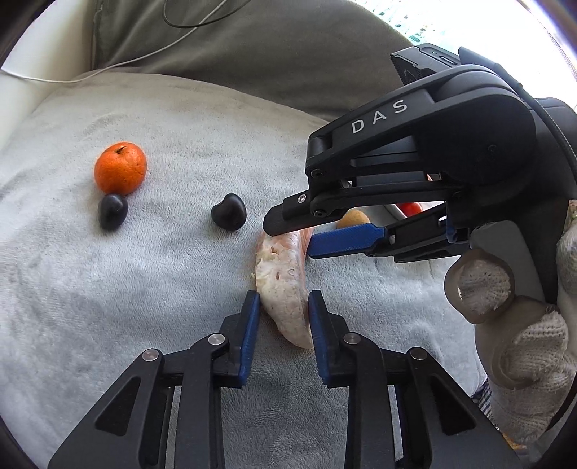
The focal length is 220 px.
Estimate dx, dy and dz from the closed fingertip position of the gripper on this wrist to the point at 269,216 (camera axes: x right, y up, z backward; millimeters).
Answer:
(-9, 49, -6)

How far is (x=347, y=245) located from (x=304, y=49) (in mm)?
271

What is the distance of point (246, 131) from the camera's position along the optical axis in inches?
8.09

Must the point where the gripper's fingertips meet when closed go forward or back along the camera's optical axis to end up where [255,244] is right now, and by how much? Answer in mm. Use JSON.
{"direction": "forward", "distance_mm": 22}

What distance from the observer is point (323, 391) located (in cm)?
11.5

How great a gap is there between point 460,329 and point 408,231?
215 mm

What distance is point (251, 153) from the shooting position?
0.194m

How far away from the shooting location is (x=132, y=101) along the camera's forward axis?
0.534 ft

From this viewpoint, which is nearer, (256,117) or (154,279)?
(154,279)

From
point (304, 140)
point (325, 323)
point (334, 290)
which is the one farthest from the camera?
point (304, 140)

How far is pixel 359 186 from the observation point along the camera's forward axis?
3.46 inches

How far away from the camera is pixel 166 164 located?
0.499ft

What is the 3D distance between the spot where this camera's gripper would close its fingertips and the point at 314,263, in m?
0.045

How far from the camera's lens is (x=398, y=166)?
0.068 meters

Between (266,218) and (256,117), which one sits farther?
(256,117)

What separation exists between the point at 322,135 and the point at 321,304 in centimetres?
7.7

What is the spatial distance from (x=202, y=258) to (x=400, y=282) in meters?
0.182

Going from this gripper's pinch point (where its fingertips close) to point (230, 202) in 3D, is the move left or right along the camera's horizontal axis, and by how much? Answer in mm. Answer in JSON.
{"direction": "left", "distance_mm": 34}

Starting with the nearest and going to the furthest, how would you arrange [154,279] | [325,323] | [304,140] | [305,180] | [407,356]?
[407,356] < [325,323] < [154,279] < [305,180] < [304,140]

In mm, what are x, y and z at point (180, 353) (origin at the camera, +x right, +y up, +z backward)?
(-40, -44, -71)

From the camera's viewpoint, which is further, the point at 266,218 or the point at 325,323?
the point at 266,218

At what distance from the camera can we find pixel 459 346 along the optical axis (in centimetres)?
19.0

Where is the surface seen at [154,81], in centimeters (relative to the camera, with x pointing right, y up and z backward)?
(-16.3, 19.8, -18.9)

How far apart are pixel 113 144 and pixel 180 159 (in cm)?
7.0

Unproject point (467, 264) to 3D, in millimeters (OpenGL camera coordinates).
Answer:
(68, -9, -61)

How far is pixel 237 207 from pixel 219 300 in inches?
2.36

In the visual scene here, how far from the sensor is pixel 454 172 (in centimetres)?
5.9
